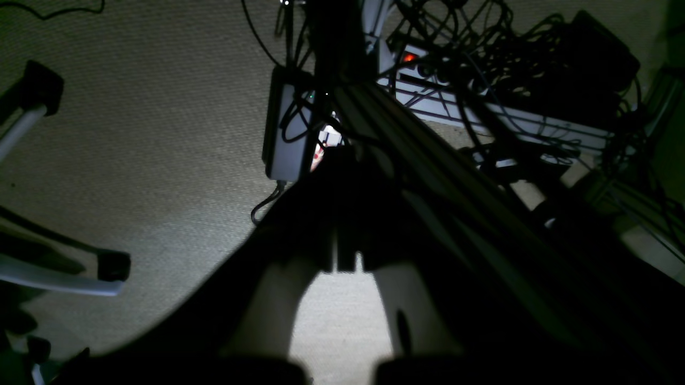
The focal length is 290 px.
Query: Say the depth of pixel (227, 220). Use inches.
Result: Somewhere near 27.0 in.
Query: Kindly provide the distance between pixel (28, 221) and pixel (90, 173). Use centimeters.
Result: Close to 19.2 cm.
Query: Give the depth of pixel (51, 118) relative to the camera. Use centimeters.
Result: I'd estimate 51.7 cm.
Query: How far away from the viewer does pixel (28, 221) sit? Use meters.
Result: 0.605 m, roughly.
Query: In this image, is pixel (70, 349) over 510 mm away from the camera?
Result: Yes.
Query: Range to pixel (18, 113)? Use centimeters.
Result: Estimated at 50.4 cm.
